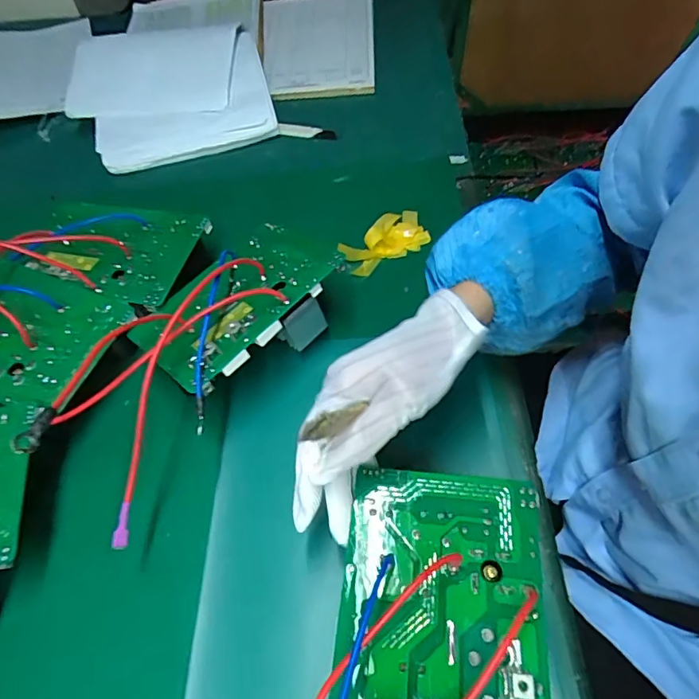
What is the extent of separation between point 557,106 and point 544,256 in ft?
3.08

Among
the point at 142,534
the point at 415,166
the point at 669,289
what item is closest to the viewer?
the point at 669,289

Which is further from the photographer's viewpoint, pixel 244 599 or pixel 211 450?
pixel 211 450

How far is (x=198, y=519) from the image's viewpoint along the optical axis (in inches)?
15.45

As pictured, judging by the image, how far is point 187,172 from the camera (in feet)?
1.97

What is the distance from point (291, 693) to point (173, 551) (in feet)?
0.45

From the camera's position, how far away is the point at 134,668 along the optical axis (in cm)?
35.1

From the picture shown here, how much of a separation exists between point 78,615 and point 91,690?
0.161ft

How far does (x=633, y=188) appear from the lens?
0.32 meters

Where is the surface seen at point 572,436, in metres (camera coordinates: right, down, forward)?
(0.201, 0.079, 0.449)

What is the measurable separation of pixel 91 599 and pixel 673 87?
19.94 inches

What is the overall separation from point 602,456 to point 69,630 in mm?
423

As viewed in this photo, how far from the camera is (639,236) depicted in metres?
0.33

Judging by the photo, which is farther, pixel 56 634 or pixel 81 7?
pixel 81 7

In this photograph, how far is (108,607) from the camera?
0.36 meters

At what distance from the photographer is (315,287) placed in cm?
38.4

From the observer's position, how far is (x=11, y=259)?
0.44 metres

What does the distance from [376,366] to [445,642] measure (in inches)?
5.94

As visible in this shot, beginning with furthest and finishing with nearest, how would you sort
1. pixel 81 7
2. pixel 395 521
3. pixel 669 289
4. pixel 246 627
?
1. pixel 81 7
2. pixel 246 627
3. pixel 395 521
4. pixel 669 289

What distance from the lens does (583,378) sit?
0.47m

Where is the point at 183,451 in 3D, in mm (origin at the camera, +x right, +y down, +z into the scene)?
(-132, 82, 396)

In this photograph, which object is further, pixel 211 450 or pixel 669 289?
pixel 211 450

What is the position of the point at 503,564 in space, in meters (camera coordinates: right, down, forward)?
(0.087, 0.122, 0.280)
